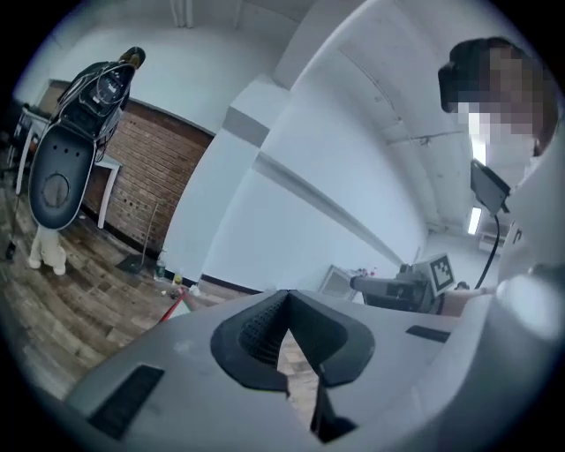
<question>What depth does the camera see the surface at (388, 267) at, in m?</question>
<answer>The surface at (388, 267) has a depth from the camera of 2.66 meters.</answer>
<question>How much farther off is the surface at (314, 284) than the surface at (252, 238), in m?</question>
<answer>From the camera, the surface at (314, 284) is more distant than the surface at (252, 238) by 0.45 meters.</answer>
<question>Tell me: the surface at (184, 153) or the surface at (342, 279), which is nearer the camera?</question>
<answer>Between the surface at (184, 153) and the surface at (342, 279), the lens is nearest to the surface at (184, 153).</answer>
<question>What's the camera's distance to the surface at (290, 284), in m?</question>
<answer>The camera is separated from the surface at (290, 284) by 1.69 meters.</answer>
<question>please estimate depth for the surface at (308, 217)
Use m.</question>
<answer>The estimated depth of the surface at (308, 217) from the camera is 1.62 meters.</answer>
